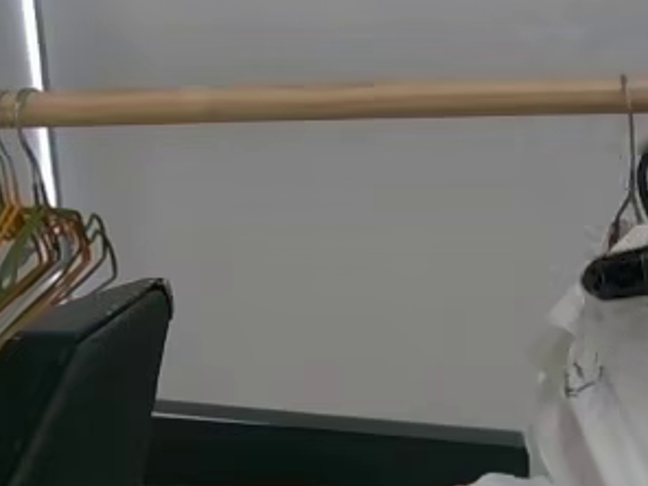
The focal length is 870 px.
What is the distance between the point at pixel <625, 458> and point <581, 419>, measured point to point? about 3.6 centimeters
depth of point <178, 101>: about 67.3 centimeters
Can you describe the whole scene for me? A wooden rod runs across the view in front of a plain grey wall, with a cluster of wire hangers at the left end and a white, wrinkled item hanging at the right. Dark objects fill the lower left and bottom of the view, and a bright vertical strip shows at the upper left.
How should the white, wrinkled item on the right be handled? Grip it gently, without tugging
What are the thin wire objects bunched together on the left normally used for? Hanging up clothes
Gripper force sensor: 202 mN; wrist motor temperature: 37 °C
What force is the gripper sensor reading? The gripper force sensor reads 202 mN.
